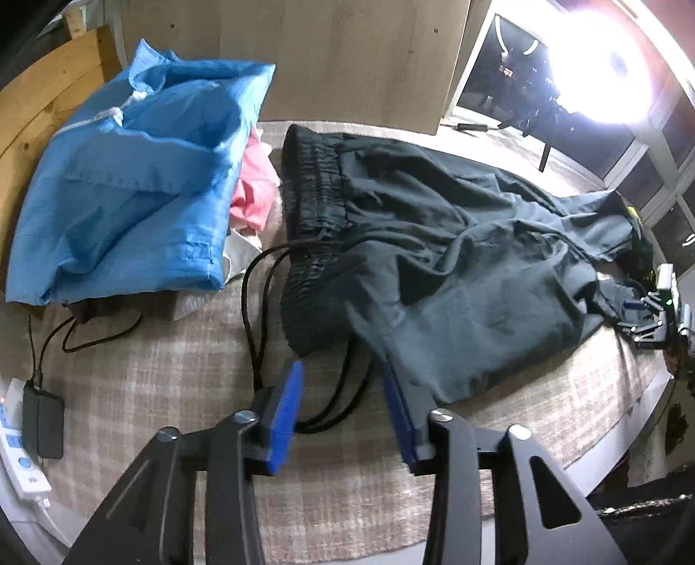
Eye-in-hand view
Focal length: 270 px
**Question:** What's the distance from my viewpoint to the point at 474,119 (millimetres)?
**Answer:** 474 mm.

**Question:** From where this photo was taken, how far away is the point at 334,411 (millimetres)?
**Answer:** 194 mm.

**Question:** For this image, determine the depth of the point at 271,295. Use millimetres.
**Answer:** 230 mm.

